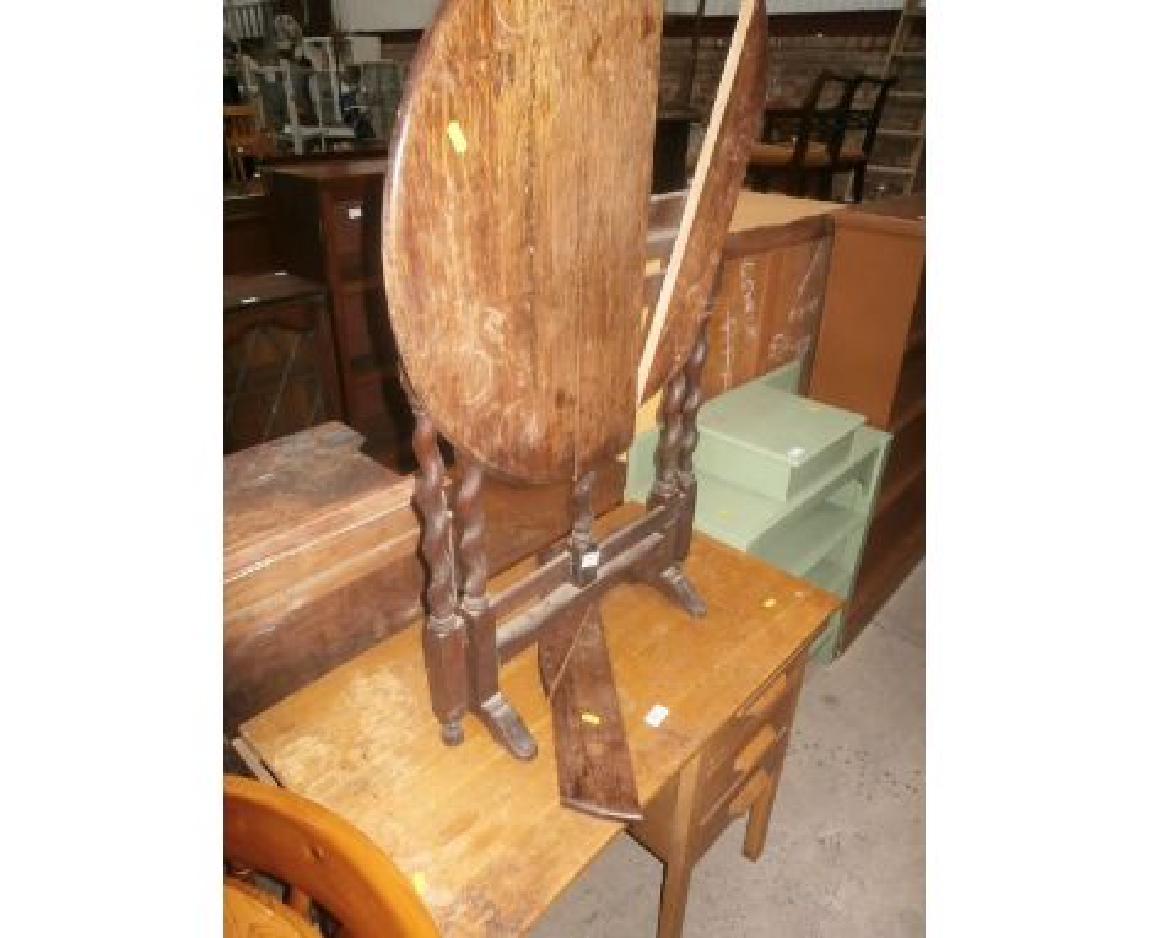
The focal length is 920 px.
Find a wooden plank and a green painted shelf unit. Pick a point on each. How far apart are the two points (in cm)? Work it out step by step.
Wooden plank: pixel (588, 720), depth: about 165.5 cm
Green painted shelf unit: pixel (781, 484), depth: about 244.5 cm
Difference across the image: about 67.1 cm
Depth difference = 244.5 - 165.5 = 79.0 cm
Total distance = sqrt(difference across the image^2 + depth difference^2) = sqrt(67.1^2 + 79.0^2) = 103.7 cm
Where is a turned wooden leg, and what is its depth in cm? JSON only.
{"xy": [440, 585], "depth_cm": 151.4}
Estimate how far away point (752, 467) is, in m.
2.494
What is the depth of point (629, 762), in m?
1.591
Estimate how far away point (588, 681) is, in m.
1.731
